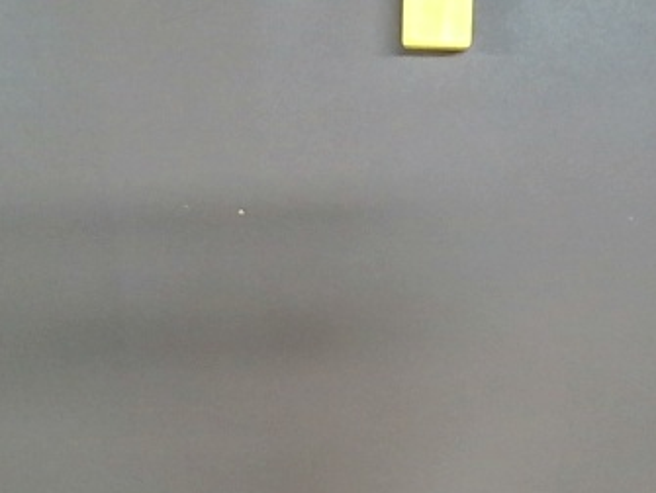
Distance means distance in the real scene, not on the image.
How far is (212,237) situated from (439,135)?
20.4cm

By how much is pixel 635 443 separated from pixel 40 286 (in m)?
0.526

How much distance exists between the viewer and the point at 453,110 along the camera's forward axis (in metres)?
0.593

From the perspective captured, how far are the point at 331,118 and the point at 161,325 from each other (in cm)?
22.8

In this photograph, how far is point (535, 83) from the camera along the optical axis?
1.905ft

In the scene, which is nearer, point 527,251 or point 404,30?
point 404,30

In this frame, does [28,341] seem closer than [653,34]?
No

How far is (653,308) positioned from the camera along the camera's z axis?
0.604 metres

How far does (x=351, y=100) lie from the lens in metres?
0.601

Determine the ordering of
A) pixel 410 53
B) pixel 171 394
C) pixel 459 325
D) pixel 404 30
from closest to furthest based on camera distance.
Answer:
1. pixel 404 30
2. pixel 410 53
3. pixel 459 325
4. pixel 171 394

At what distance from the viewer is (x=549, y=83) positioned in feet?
1.900

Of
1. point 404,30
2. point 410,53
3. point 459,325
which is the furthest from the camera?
point 459,325

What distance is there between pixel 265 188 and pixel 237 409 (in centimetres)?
19.5

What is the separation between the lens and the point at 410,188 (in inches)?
23.98

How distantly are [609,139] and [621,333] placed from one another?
16.1cm

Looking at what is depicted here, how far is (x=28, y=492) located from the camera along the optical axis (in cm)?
70.6

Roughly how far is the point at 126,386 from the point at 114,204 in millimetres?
159

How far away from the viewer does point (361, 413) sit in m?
0.653

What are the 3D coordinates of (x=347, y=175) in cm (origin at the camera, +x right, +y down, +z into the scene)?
(1.7, -5.7, 61.3)

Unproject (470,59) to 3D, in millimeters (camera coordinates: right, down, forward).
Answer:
(112, -146, 583)

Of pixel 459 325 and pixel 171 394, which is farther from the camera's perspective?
pixel 171 394

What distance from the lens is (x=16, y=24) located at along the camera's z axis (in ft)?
2.035

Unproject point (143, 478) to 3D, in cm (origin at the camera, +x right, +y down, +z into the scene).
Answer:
(-16.3, 20.7, 69.0)
